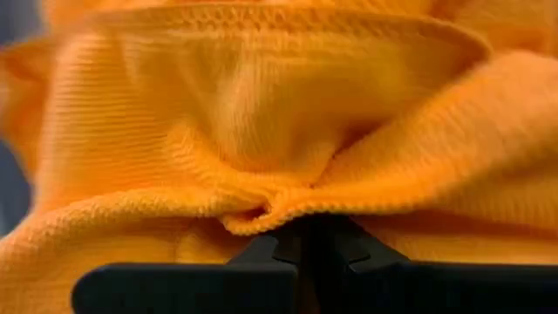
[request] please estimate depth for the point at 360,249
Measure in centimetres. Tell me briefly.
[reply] About 6.5 cm from the camera.
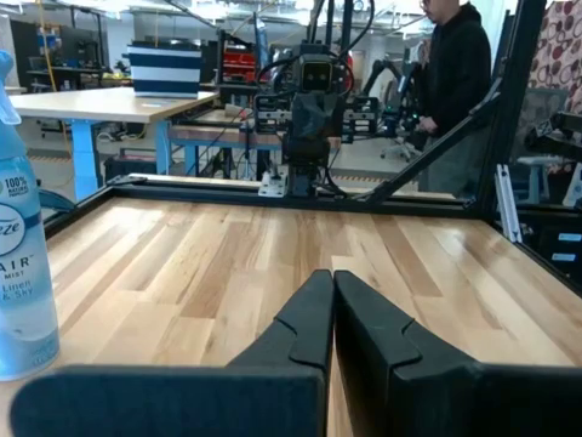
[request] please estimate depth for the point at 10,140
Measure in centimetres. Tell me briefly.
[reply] About 27.4 cm from the camera.
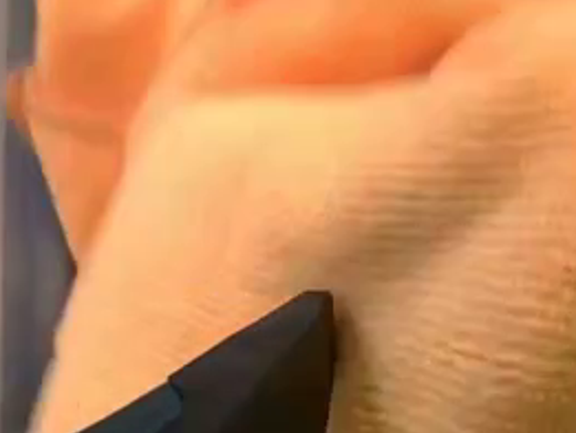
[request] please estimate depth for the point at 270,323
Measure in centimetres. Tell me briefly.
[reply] About 9.5 cm from the camera.
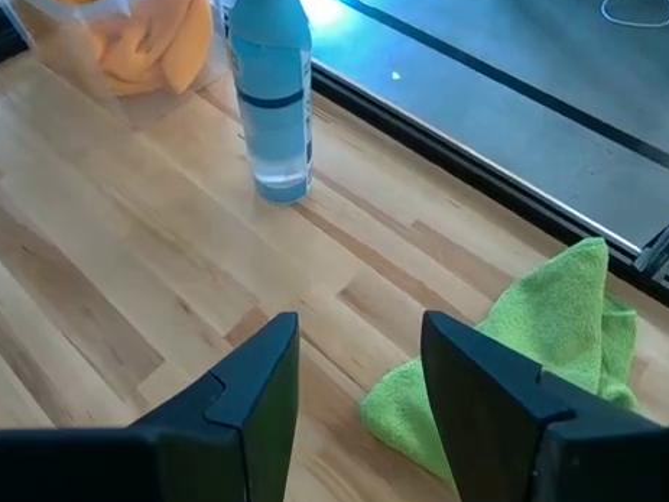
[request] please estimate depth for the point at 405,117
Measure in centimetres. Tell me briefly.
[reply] About 51.6 cm from the camera.
